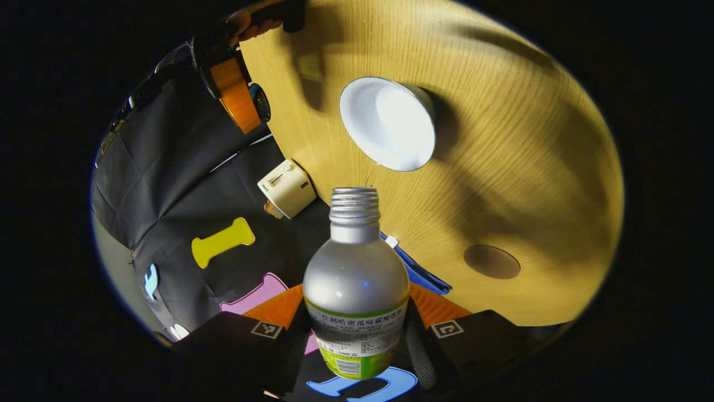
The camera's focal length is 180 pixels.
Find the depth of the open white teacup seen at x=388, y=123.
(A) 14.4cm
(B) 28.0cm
(A) 14.4cm

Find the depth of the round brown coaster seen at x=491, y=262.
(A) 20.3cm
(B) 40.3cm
(A) 20.3cm

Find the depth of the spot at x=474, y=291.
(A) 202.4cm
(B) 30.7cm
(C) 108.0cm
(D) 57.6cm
(B) 30.7cm

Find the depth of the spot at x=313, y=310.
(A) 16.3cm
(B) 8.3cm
(B) 8.3cm

